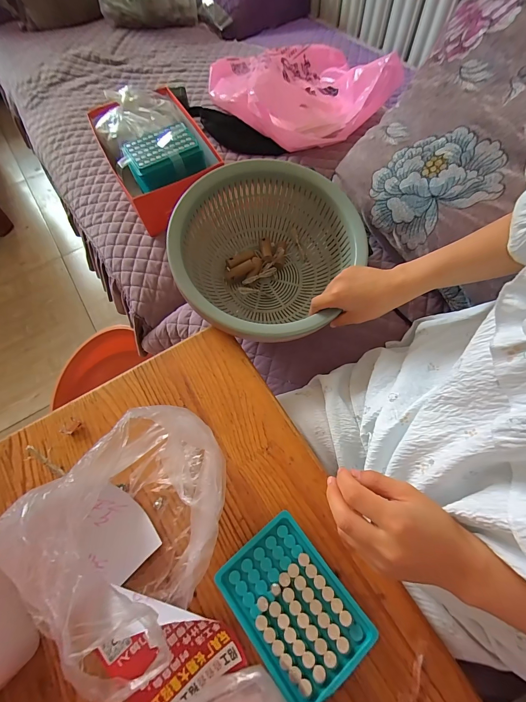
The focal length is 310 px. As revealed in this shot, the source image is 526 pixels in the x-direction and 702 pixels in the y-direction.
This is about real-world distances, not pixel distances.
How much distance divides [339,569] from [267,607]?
0.266 ft

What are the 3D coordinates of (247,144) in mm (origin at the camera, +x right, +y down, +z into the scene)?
(-39, -510, 765)

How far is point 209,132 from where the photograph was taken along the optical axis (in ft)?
2.447

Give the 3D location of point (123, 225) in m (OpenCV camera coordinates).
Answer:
(-0.301, -0.269, 0.666)

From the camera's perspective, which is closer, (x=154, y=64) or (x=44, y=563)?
(x=44, y=563)

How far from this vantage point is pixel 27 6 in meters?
1.058

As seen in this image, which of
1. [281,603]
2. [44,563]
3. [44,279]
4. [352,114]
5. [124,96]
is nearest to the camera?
[44,563]

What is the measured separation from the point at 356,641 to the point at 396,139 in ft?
2.343

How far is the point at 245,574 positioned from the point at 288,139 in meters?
0.806

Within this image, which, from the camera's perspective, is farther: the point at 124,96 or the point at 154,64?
the point at 154,64

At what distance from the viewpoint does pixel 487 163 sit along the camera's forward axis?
44.8 centimetres

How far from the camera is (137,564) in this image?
0.322 meters

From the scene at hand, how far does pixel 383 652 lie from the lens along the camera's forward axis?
0.290 metres

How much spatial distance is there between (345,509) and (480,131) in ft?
1.848

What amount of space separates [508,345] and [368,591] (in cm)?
27.0

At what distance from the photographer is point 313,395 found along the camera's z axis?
0.444 m

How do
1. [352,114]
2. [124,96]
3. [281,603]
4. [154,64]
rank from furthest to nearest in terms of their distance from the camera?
[154,64]
[352,114]
[124,96]
[281,603]

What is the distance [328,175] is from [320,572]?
0.753 metres

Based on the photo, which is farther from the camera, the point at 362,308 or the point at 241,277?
the point at 241,277

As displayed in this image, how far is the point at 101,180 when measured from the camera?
2.391 ft

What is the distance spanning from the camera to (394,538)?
0.234 meters

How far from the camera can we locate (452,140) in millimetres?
485

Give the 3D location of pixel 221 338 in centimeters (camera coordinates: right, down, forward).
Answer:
(-5.8, -1.7, 43.7)
